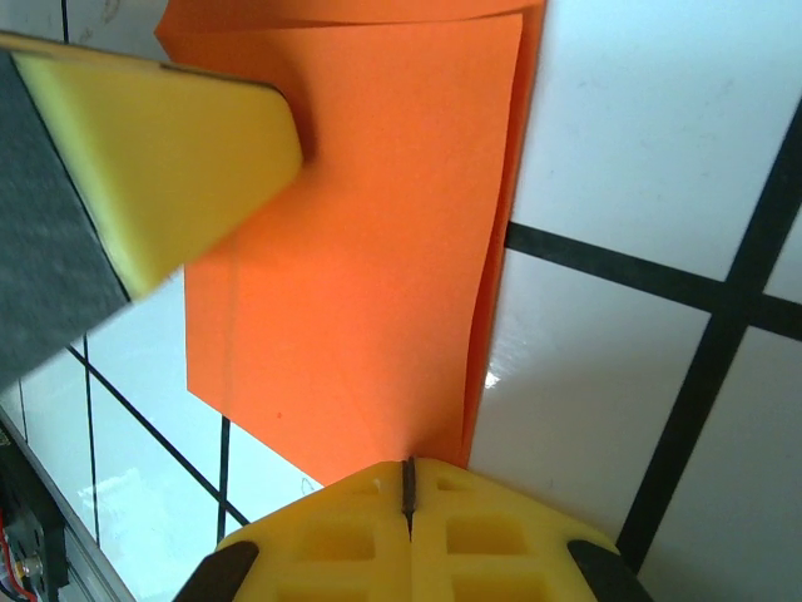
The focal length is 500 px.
Estimate the distance from the fingertips to the thin orange-red paper sheet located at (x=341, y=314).
About 3.6 centimeters.
